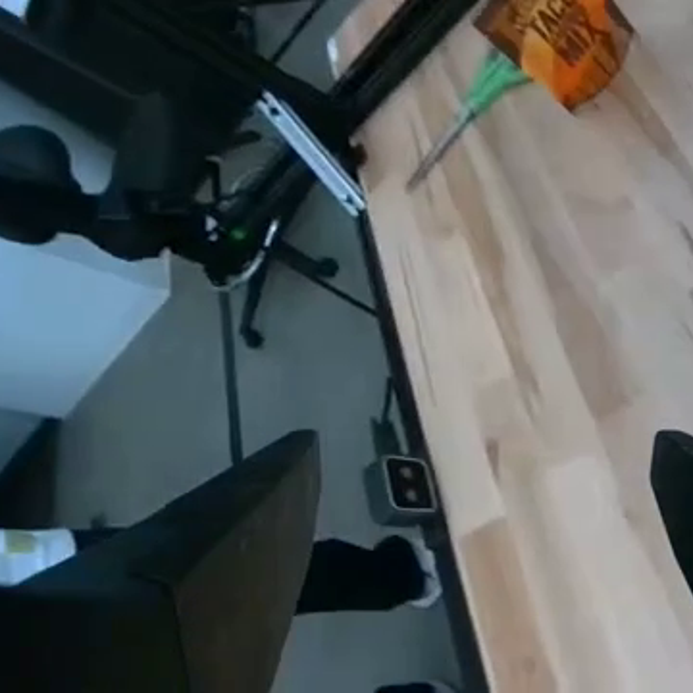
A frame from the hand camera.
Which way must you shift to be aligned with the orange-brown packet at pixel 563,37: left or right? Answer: right
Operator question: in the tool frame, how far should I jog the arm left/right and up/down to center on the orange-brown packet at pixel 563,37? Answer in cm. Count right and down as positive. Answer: [7.9, -10.7]
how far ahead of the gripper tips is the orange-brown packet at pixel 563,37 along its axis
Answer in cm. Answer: 38.0
